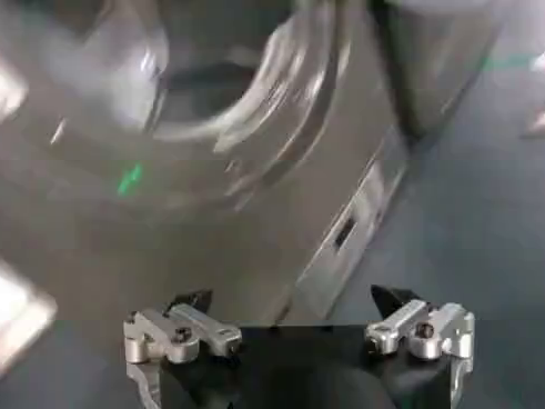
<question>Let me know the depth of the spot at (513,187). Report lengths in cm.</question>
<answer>69.2 cm</answer>
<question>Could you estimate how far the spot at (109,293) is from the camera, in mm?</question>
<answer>380 mm</answer>
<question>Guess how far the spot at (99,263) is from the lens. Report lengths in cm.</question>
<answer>37.2 cm</answer>
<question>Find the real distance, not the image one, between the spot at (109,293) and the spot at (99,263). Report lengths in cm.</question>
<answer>3.4 cm</answer>
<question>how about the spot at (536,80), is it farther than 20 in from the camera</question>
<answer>yes</answer>
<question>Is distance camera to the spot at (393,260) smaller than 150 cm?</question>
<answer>yes</answer>
